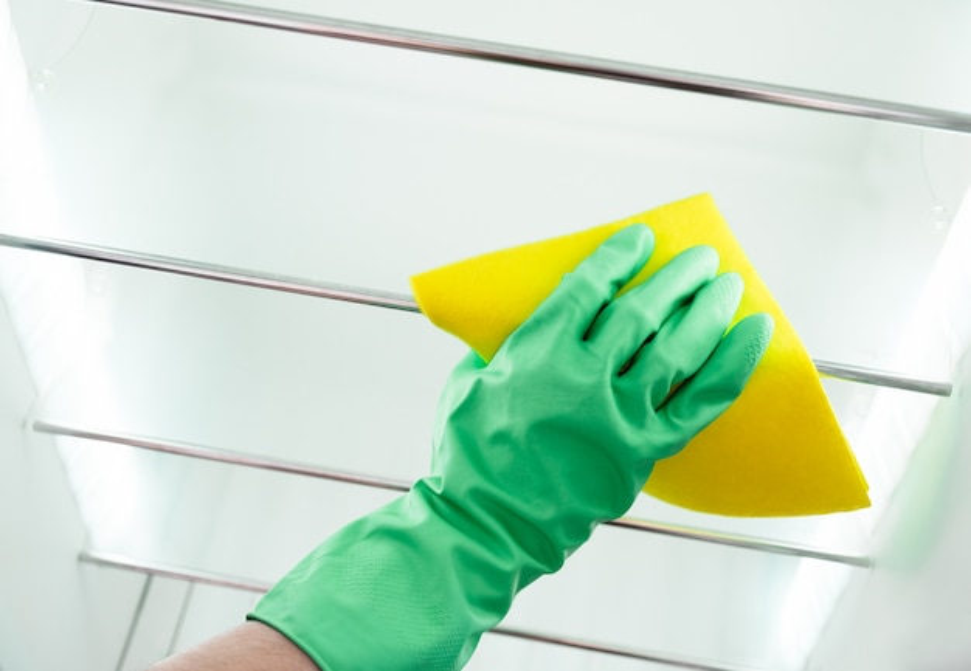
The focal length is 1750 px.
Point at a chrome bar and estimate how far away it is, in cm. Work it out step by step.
Location: (387, 482)
Edges: (33, 426), (864, 563)
Span in pixels = √((864 - 33)² + (563 - 426)²) = 842 px
Real span ≈ 52.7 cm
Depth = focal length · real span / span in pixels = 1750 · 52.7 / 842 = 109.5 cm
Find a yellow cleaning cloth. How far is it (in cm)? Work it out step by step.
Location: (734, 447)
Edges: (486, 254), (867, 499)
Span in pixels = √((867 - 486)² + (499 - 254)²) = 453 px
Real span ≈ 23.7 cm
Depth = focal length · real span / span in pixels = 1750 · 23.7 / 453 = 91.6 cm
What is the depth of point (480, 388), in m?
0.898
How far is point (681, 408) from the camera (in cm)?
89.0
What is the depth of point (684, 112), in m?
1.307
